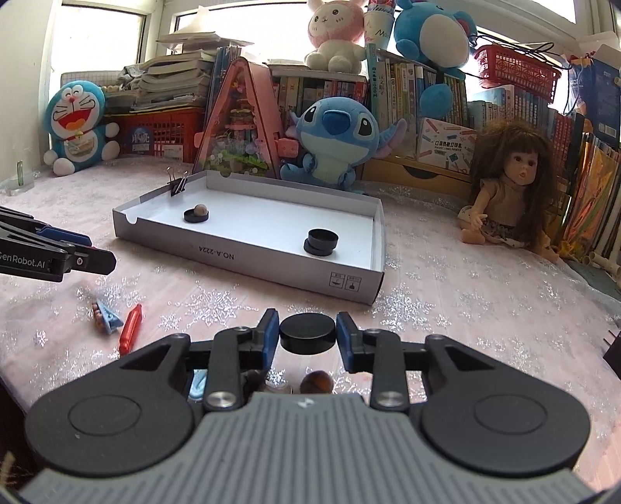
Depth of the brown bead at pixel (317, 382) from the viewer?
6.3 inches
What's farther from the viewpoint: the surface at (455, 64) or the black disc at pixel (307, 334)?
the surface at (455, 64)
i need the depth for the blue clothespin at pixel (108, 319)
6.8 inches
